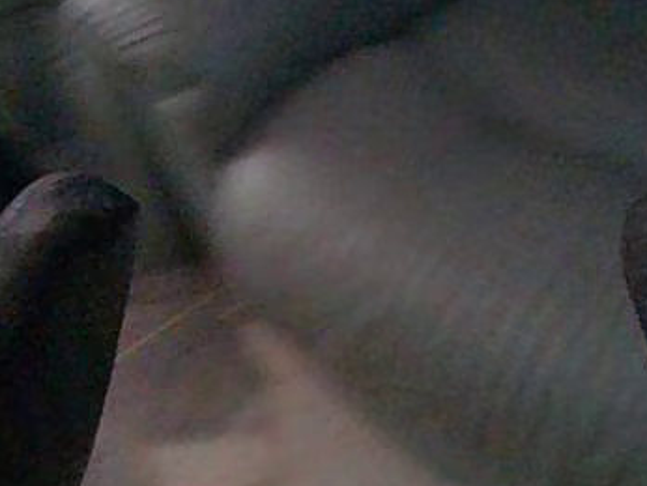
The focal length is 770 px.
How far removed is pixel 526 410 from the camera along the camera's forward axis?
46.7 cm

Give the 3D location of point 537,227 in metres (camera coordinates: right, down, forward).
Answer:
(0.140, -0.011, 0.498)

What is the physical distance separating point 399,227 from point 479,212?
0.055 m

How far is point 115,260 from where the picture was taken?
9.1cm

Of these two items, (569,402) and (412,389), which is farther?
(412,389)

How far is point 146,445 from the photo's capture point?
958 mm

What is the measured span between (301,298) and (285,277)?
0.067 feet

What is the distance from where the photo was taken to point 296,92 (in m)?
0.625

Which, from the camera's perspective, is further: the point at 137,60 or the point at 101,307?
the point at 137,60

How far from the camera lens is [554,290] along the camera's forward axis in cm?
46.6

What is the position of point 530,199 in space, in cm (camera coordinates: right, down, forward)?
(14.1, -3.0, 51.7)

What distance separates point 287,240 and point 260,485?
443 mm

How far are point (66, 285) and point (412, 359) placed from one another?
0.448 meters

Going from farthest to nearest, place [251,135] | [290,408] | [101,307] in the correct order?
[290,408], [251,135], [101,307]

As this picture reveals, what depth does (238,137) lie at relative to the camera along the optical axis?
23.92 inches

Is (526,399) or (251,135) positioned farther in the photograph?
(251,135)

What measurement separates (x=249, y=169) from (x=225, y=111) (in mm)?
55

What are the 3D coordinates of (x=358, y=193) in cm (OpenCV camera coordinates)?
(2.5, -3.6, 54.3)

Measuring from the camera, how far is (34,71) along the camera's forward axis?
2.743 ft

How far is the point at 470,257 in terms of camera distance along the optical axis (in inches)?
19.44

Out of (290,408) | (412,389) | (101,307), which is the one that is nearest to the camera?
(101,307)

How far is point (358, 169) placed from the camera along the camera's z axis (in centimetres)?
55.5

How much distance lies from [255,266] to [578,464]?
26.5 cm
